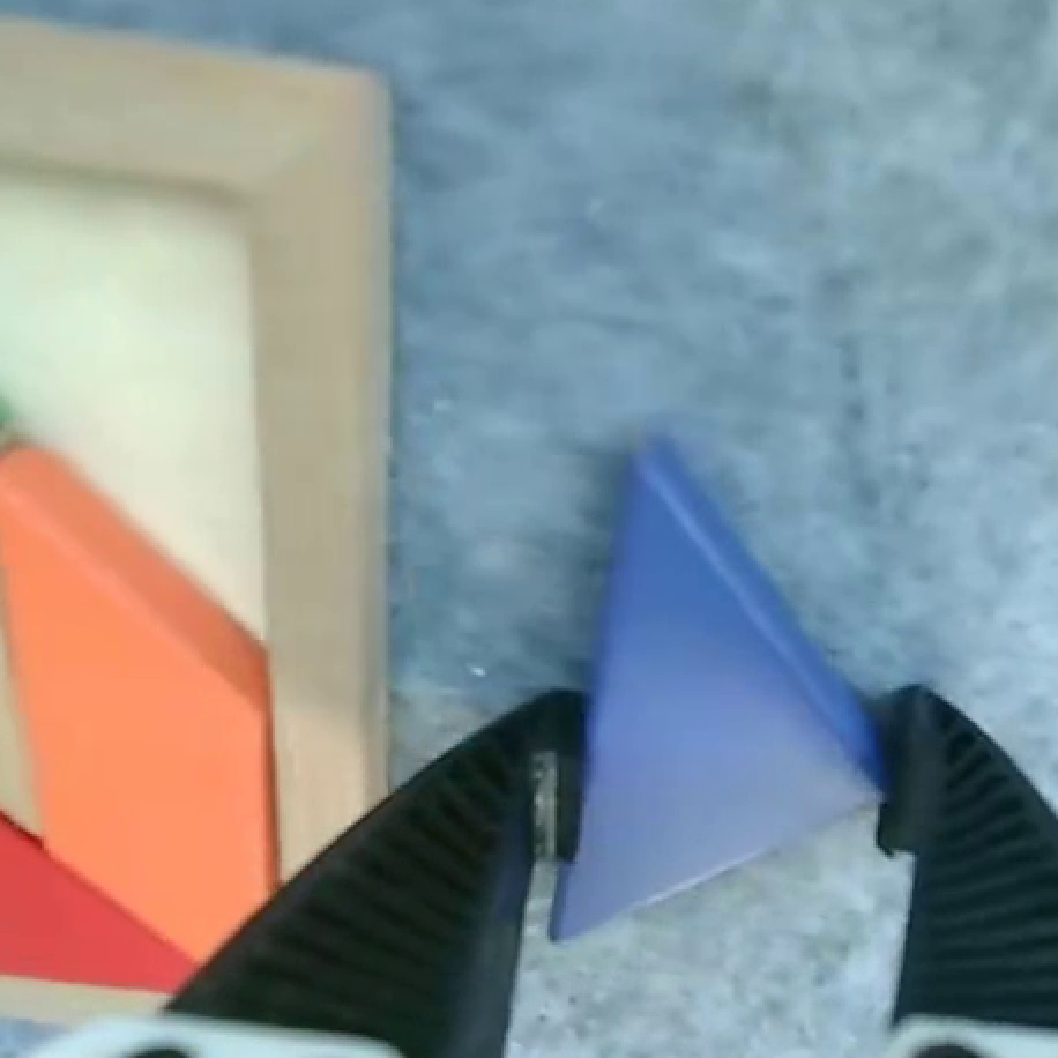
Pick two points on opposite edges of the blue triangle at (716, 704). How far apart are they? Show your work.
Actual size: about 3.0 cm
Edge pixels: (592, 687), (873, 727)
Size in pixels = sqrt((873 - 592)^2 + (727 - 687)^2) = 284 px
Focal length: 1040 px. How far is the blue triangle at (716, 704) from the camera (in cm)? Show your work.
Distance from the camera = focal length * actual size / size in pixels = 1040 * 3.0 / 284 = 11.0 cm
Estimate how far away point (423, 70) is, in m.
0.087
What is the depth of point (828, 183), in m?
0.090
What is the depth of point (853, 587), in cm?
10.9
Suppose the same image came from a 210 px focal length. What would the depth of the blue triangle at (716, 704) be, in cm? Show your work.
Distance from the camera = focal length * actual size / size in pixels = 210 * 3.0 / 284 = 2.2 cm
